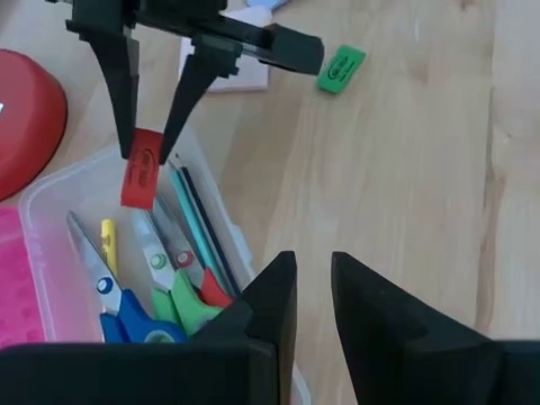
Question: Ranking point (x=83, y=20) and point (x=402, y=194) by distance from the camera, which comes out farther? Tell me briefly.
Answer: Point (x=402, y=194), I'd say.

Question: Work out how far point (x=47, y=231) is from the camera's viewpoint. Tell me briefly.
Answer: Estimated at 26.1 cm.

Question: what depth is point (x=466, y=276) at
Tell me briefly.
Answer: About 22.8 cm from the camera.

